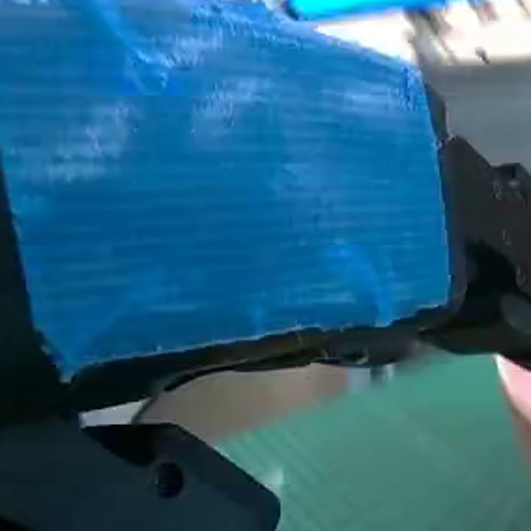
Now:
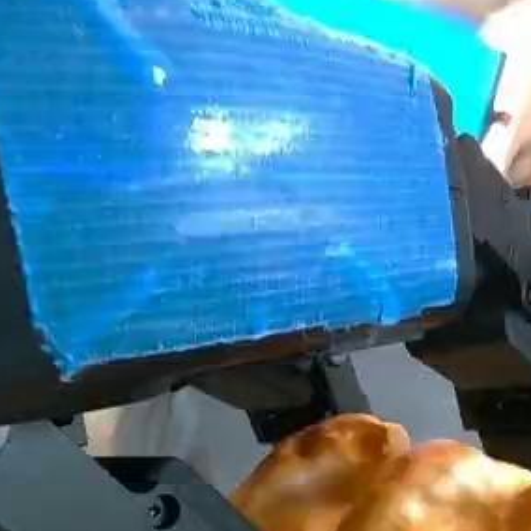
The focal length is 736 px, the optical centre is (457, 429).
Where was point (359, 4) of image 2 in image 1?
out of view
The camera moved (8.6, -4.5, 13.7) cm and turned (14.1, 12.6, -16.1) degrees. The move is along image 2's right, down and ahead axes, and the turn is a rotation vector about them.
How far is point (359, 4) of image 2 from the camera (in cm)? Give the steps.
In image 1: out of view, so can't triangulate
Estimated depth: about 112.4 cm
